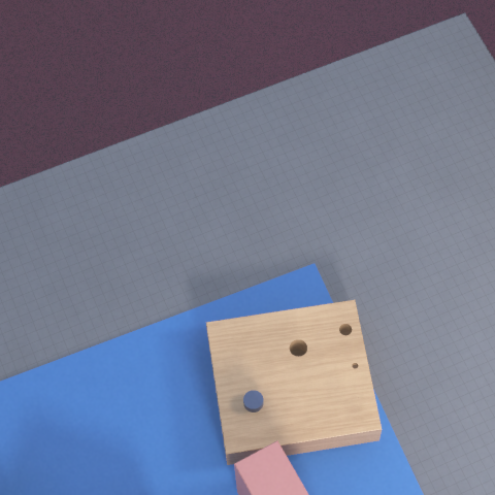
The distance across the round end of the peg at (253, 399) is 18 mm.
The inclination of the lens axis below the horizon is 64 degrees.
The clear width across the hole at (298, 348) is 17 mm.
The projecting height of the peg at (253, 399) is 9 mm.
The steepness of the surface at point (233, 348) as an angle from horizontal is 0 degrees.
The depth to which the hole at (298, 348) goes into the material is 24 mm.
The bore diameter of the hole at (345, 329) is 12 mm.
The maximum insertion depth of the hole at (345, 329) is 14 mm.
